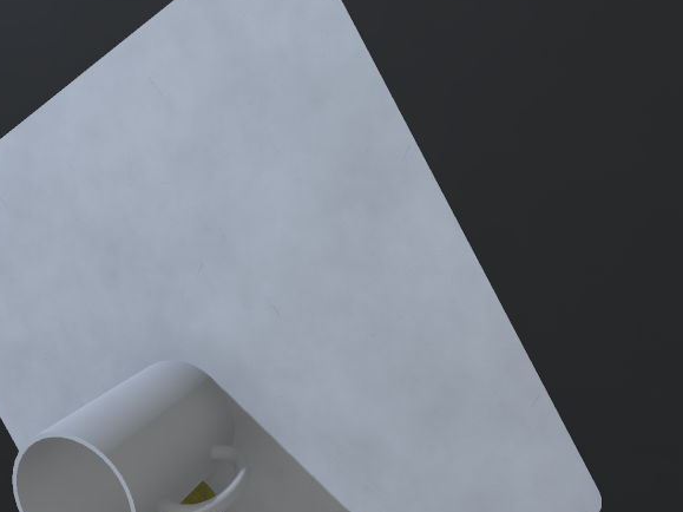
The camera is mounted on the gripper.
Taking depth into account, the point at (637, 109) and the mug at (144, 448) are thirty-three centimetres apart.
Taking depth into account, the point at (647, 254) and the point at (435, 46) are sixteen centimetres apart.
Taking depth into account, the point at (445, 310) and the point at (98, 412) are twenty-one centimetres apart.
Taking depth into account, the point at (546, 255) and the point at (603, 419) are ten centimetres apart.
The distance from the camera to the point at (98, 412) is thirty-eight centimetres.
